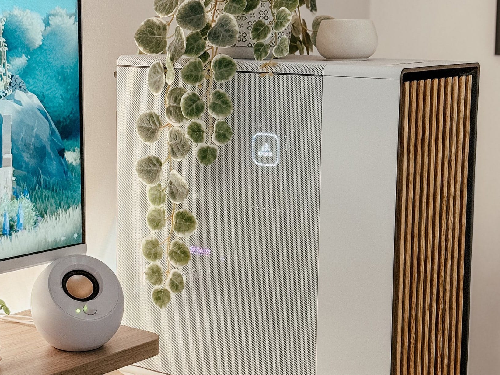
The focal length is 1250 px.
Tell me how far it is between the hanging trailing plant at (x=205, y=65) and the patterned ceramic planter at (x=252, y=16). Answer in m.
0.09
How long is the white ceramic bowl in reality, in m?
0.07
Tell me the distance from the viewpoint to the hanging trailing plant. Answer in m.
1.49
